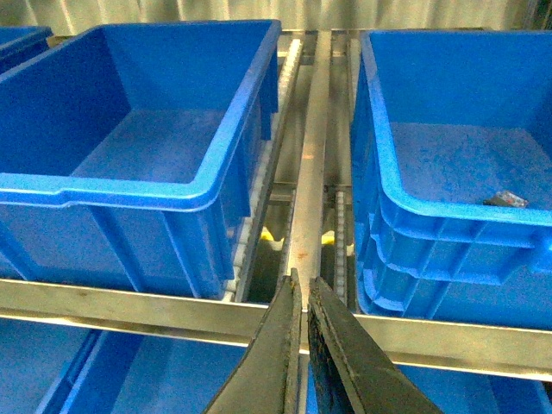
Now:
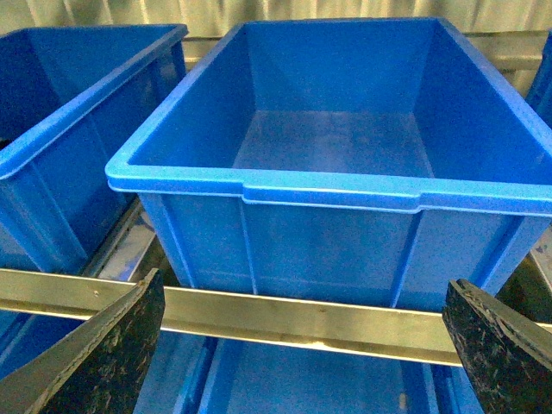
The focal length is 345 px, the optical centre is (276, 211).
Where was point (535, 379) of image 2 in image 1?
on the gripper
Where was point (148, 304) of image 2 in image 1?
on the gripper
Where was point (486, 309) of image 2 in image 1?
on the gripper
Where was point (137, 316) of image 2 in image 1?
on the gripper
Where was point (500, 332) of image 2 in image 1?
on the gripper
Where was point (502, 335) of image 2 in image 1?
on the gripper
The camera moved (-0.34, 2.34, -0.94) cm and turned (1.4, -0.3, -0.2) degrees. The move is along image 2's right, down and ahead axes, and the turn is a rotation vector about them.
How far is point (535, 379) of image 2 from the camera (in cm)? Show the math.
Match in image 1: it moves with the camera, so can't triangulate
Estimated depth ≈ 6.9 cm
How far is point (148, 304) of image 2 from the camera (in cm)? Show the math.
Match in image 1: it moves with the camera, so can't triangulate
Estimated depth ≈ 8.8 cm
